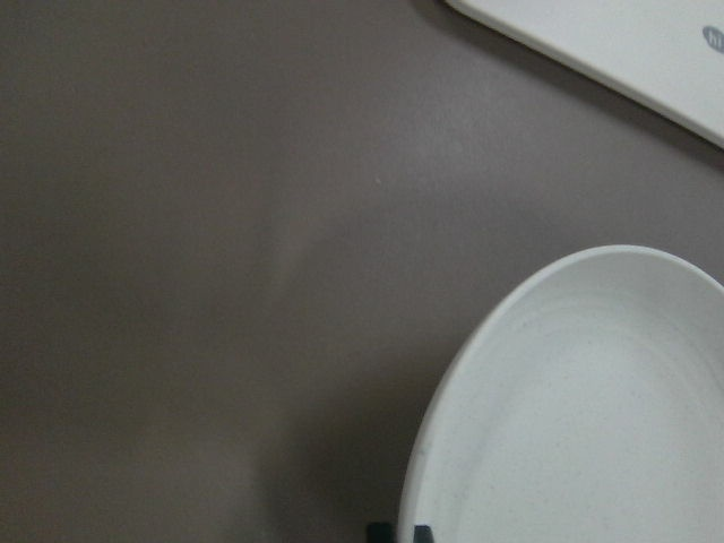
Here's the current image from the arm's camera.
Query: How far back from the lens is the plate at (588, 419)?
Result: 7.7 inches
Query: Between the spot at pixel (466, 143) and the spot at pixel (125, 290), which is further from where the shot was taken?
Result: the spot at pixel (466, 143)
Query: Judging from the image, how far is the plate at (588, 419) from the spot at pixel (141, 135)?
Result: 7.6 inches
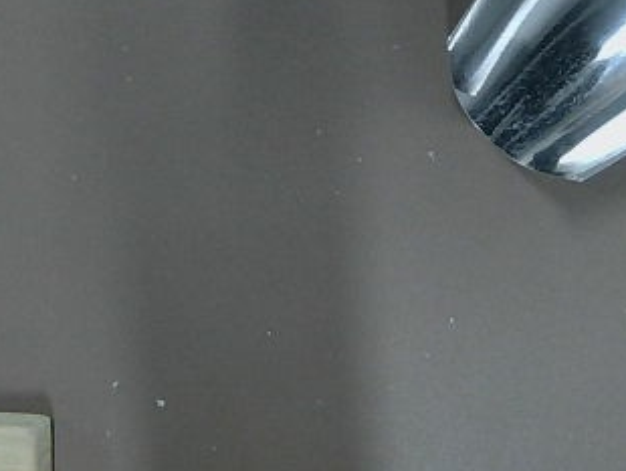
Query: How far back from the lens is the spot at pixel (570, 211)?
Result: 13.6 inches
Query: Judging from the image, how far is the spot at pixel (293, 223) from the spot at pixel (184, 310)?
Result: 2.2 inches
